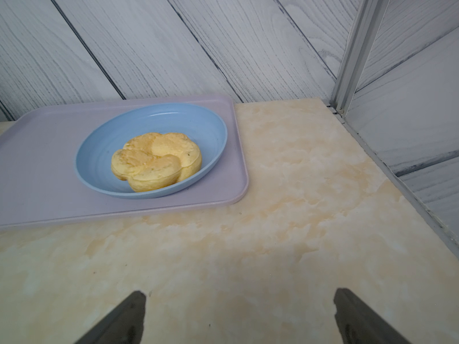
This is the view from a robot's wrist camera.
- Measured only along the gripper's pointing direction, how far away from the fingertips is the lilac tray at [26, 179]?
- approximately 164 mm
- Would you need to slide right to line up with the lilac tray at [26, 179]? True or false?
- false
